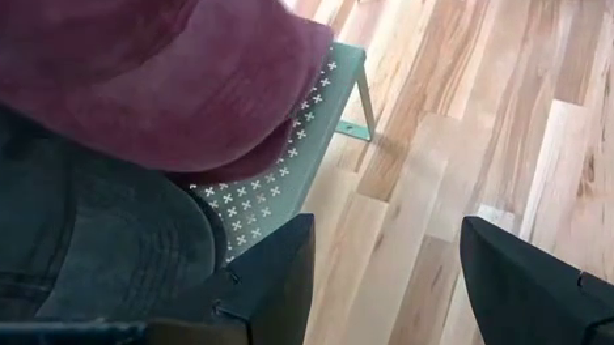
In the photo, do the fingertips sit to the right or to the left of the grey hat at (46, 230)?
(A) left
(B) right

B

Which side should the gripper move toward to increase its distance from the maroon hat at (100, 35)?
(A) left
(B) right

B

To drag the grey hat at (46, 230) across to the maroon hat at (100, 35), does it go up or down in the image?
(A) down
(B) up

B

